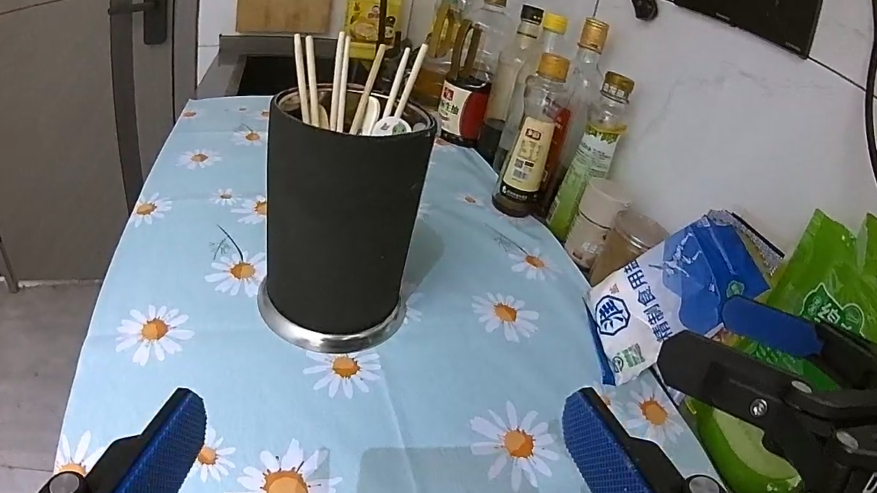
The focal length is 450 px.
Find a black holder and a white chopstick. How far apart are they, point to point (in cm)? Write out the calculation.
Black holder: pixel (343, 195), depth ≈ 25.3 cm
White chopstick: pixel (358, 113), depth ≈ 30.6 cm
Difference across the image ≈ 6.9 cm
Depth difference = 30.6 − 25.3 = 5.3 cm
Total distance = √(difference across the image² + depth difference²) = √(6.9² + 5.3²) = 8.7 cm
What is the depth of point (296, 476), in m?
0.240
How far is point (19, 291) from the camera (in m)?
1.359
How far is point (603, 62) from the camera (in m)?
0.468
